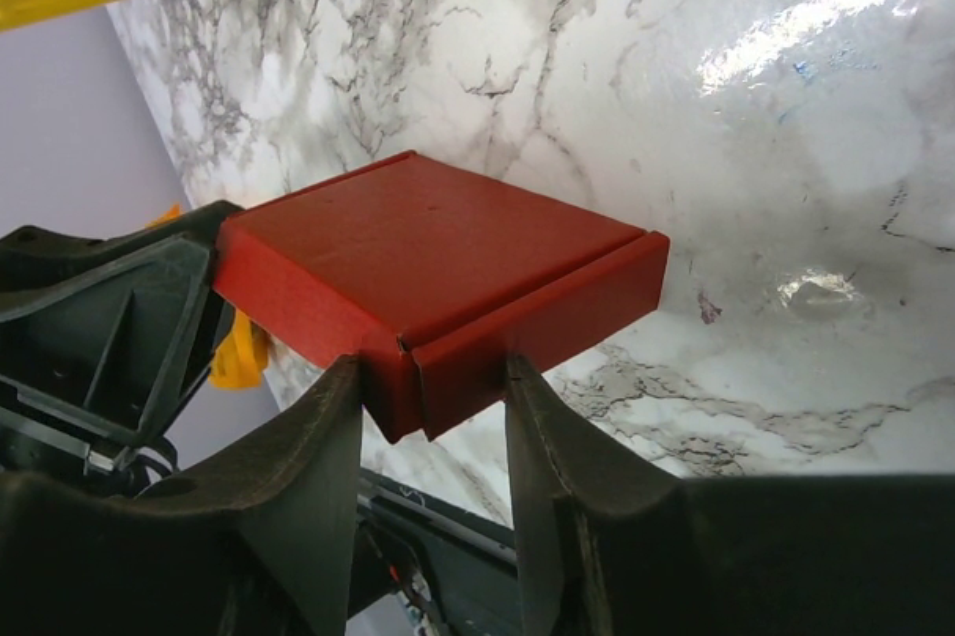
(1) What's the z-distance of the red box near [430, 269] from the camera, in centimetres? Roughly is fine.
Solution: 16cm
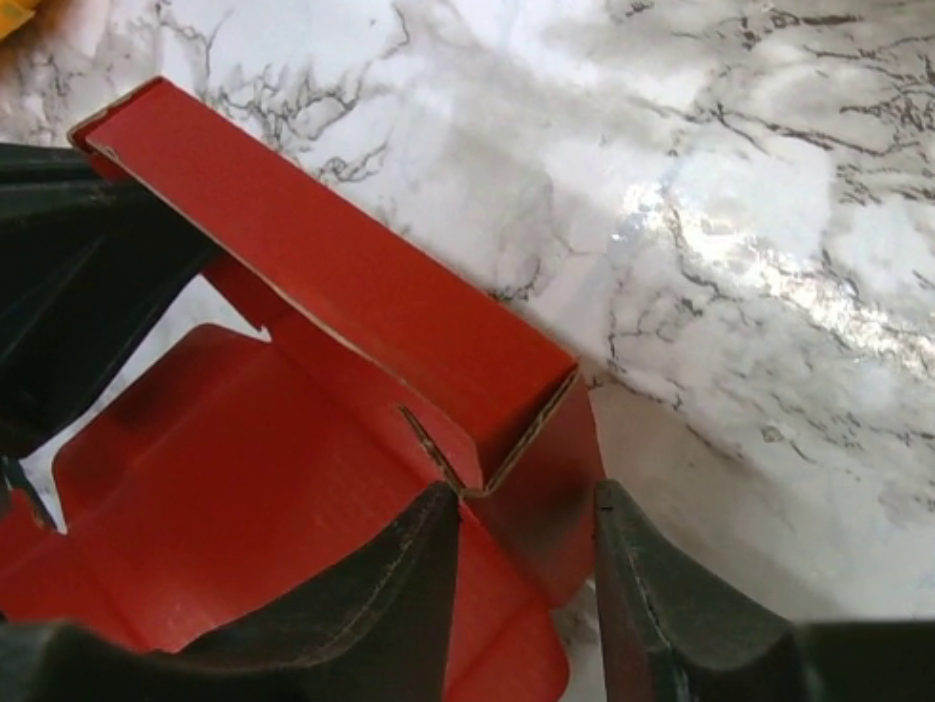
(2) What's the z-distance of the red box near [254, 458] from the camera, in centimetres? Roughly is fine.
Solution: 20cm
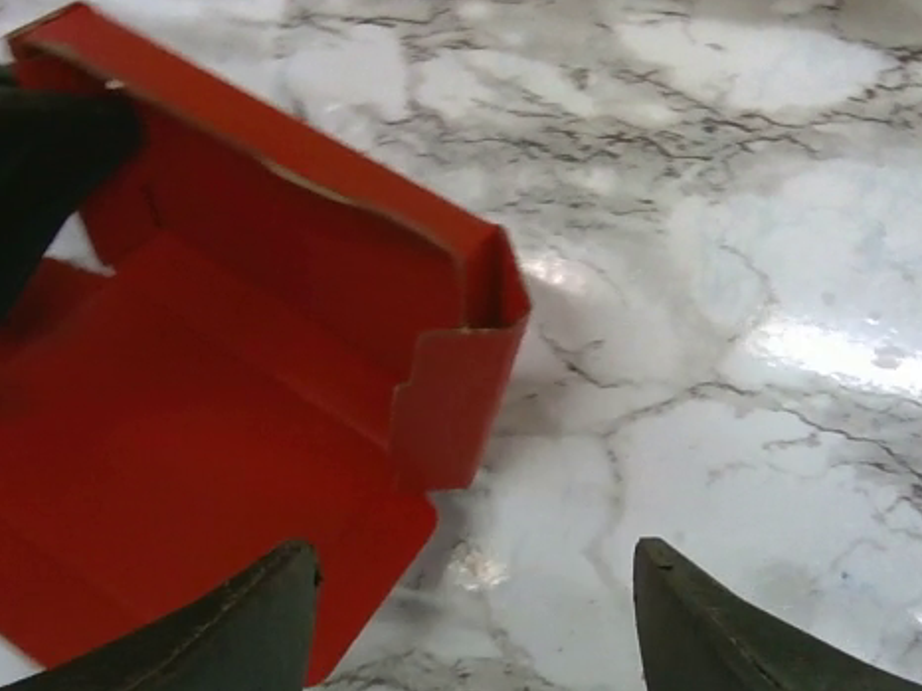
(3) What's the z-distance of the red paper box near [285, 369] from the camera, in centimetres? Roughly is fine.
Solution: 24cm
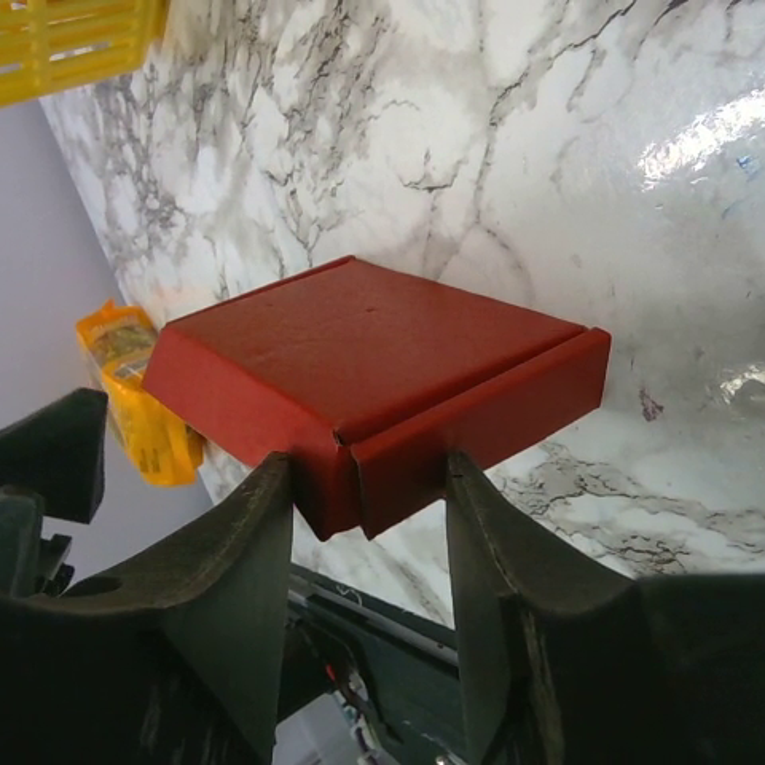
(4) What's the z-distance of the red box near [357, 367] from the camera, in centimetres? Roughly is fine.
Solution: 16cm
